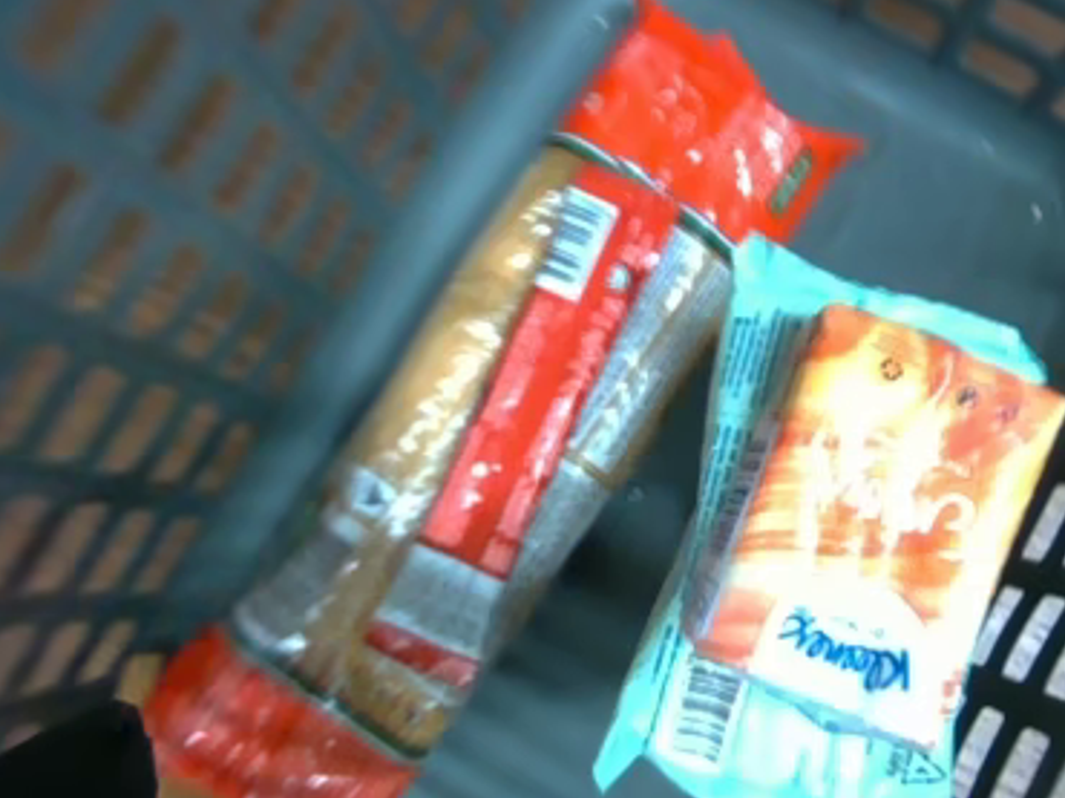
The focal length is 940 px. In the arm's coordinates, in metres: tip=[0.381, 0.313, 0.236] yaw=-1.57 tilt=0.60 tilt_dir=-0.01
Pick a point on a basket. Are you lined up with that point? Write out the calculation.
Basket: pixel (125, 136)
Where the gripper would land if it went straight down: (622, 618)
Error right in the image ≈ -0.107 m
Error up in the image ≈ 0.108 m
Image right, in the arm's axes = (cos(yaw), sin(yaw)) = (cos(-1.57), sin(-1.57)) = (0.001, -1.000)
Image up, in the arm's axes = (-sin(yaw), cos(yaw)) = (1.000, 0.001)
Move = error right × image right + error up × image up = -0.107 × (0.001, -1.000) + 0.108 × (1.000, 0.001) = (0.108, 0.107) m
New position = tip + move = (0.381, 0.313) + (0.108, 0.107) = (0.489, 0.420) m
Distance to move = √(0.108² + 0.107²) = 0.152 m
Lined up (within 0.02 m)? 0.152 ≥ 0.02, so no
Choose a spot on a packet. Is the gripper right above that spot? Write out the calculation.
Packet: pixel (790, 770)
Where the gripper would land if it went straight down: (622, 618)
Error right in the image ≈ 0.036 m
Error up in the image ≈ -0.025 m
Image right, in the arm's axes = (cos(yaw), sin(yaw)) = (cos(-1.57), sin(-1.57)) = (0.001, -1.000)
Image up, in the arm's axes = (-sin(yaw), cos(yaw)) = (1.000, 0.001)
Move = error right × image right + error up × image up = 0.036 × (0.001, -1.000) + (-0.025) × (1.000, 0.001) = (-0.025, -0.036) m
New position = tip + move = (0.381, 0.313) + (-0.025, -0.036) = (0.356, 0.277) m
Distance to move = √((-0.025)² + (-0.036)²) = 0.044 m
Lined up (within 0.02 m)? 0.044 ≥ 0.02, so no
